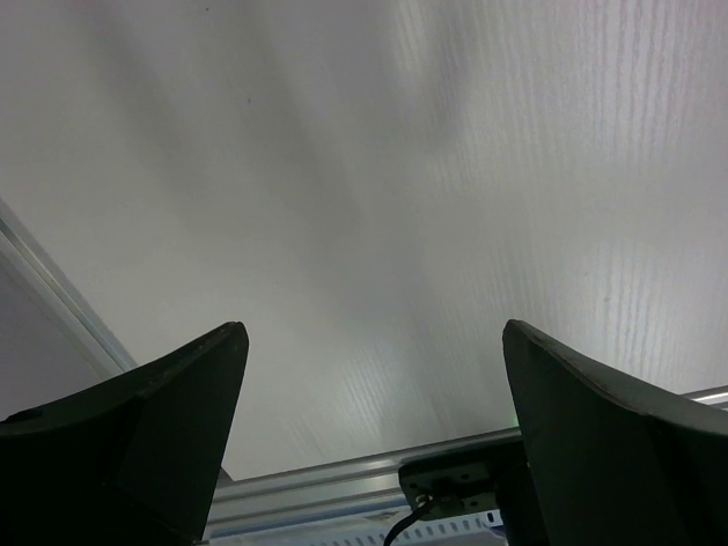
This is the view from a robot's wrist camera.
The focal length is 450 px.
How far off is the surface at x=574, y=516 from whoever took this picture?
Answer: 9 cm from the camera.
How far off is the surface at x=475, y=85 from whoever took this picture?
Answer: 19 cm from the camera.
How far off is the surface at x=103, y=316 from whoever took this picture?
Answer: 26 cm from the camera.
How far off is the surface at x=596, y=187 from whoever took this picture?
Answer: 22 cm from the camera.
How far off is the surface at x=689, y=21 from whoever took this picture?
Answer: 18 cm from the camera.
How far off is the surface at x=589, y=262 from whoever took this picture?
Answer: 24 cm from the camera.
